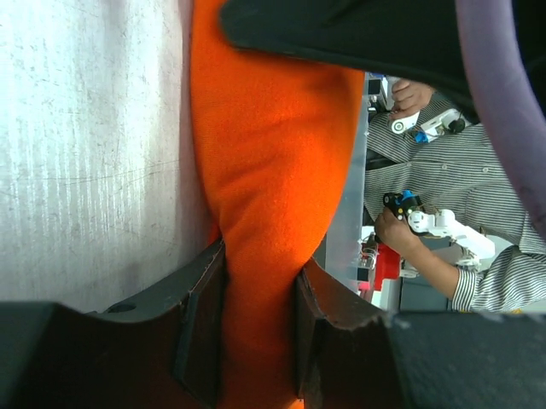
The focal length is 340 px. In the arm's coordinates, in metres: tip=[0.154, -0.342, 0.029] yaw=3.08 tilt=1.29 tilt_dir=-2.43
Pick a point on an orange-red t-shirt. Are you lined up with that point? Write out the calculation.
Orange-red t-shirt: pixel (264, 171)
Where the gripper would land if lowered straight down: (218, 241)
Error right in the image ≈ -0.029 m (measured parallel to the ground, though from here the point appears right of the landing spot)
Error up in the image ≈ 0.034 m
Image right, in the arm's axes = (cos(yaw), sin(yaw)) = (cos(3.08), sin(3.08)) = (-0.998, 0.062)
Image up, in the arm's axes = (-sin(yaw), cos(yaw)) = (-0.062, -0.998)
Move = error right · image right + error up · image up = -0.029 · (-0.998, 0.062) + 0.034 · (-0.062, -0.998) = (0.027, -0.036) m
Target = tip + move = (0.154, -0.342) + (0.027, -0.036) = (0.181, -0.378) m
Length of the move = √(0.027² + (-0.036)²) = 0.045 m
Lined up (within 0.02 m)? 0.045 ≥ 0.02, so no
